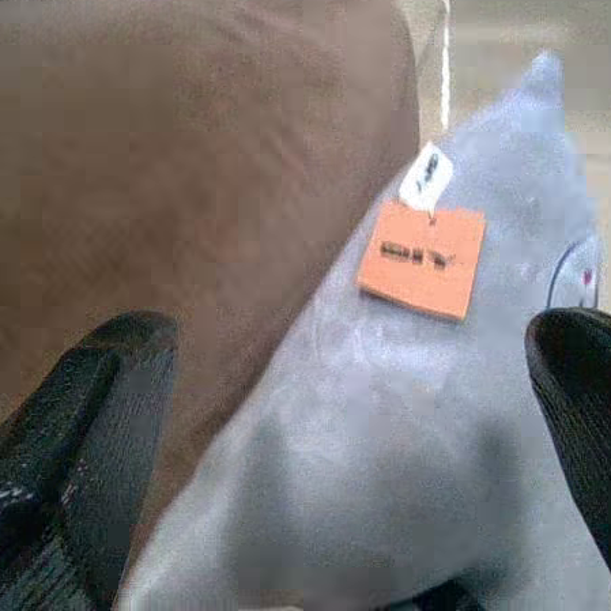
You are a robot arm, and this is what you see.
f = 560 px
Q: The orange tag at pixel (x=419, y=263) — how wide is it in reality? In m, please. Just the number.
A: 0.040
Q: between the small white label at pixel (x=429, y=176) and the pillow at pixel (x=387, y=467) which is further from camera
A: small white label
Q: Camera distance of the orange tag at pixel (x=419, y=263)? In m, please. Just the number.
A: 0.204
